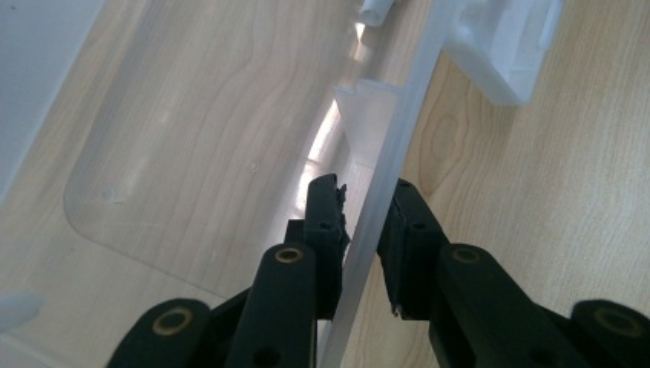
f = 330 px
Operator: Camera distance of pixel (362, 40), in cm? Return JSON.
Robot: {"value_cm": 19.0}
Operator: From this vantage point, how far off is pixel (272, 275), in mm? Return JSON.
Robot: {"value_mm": 66}
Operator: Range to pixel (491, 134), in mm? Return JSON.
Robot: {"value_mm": 173}
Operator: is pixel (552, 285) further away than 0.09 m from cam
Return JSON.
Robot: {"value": true}
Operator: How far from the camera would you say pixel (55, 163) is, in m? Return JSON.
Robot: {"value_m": 0.208}
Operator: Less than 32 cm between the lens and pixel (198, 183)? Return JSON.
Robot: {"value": true}
